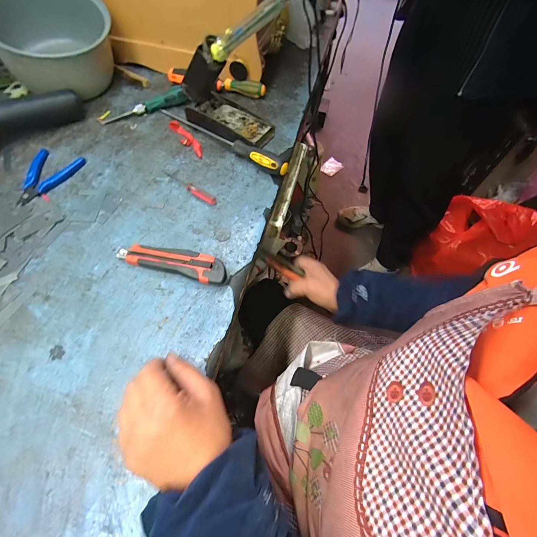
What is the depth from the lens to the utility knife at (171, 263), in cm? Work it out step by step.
Edge pixels: (118, 250), (226, 277)
Physical size across the line of sight ≈ 15.6 cm
Size in pixels = sqrt((226 - 118)^2 + (277 - 250)^2) = 111 px
Focal length ≈ 290 px
Depth = focal length * physical size / size in pixels = 290 * 15.6 / 111 = 40.8 cm
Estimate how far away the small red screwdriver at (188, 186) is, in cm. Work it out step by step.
Edge pixels: (164, 173), (216, 203)
Physical size across the line of sight ≈ 10.0 cm
Size in pixels = sqrt((216 - 164)^2 + (203 - 173)^2) = 60 px
Depth = focal length * physical size / size in pixels = 290 * 10.0 / 60 = 48.3 cm
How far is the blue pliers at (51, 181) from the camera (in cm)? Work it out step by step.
Edge pixels: (17, 202), (84, 157)
Physical size across the line of sight ≈ 13.2 cm
Size in pixels = sqrt((84 - 17)^2 + (202 - 157)^2) = 81 px
Depth = focal length * physical size / size in pixels = 290 * 13.2 / 81 = 47.3 cm
